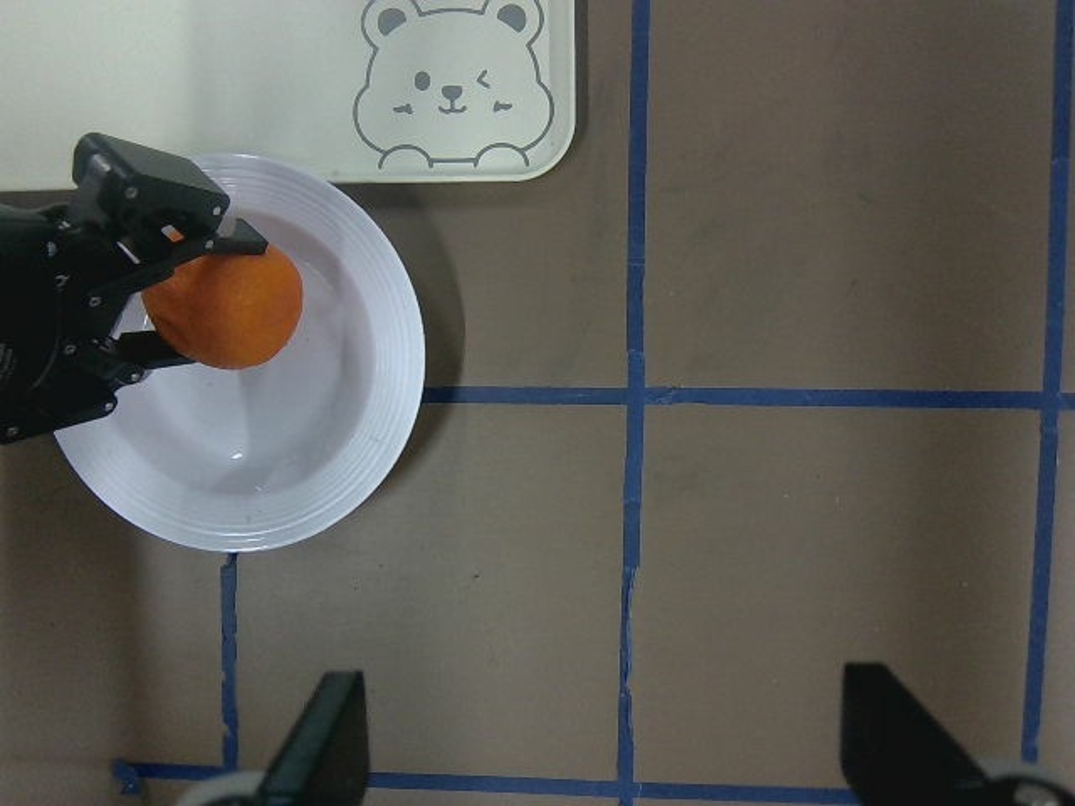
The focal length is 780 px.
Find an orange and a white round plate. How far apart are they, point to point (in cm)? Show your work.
Orange: at (225, 311), depth ≈ 37.7 cm
White round plate: at (222, 460), depth ≈ 45.9 cm
Difference in the image plane ≈ 8.7 cm
Depth difference = 45.9 - 37.7 = 8.2 cm
Total distance = √(difference in the image plane² + depth difference²) = √(8.7² + 8.2²) = 12.0 cm
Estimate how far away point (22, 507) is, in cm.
47.8
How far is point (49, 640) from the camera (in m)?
0.482
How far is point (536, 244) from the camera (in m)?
0.455
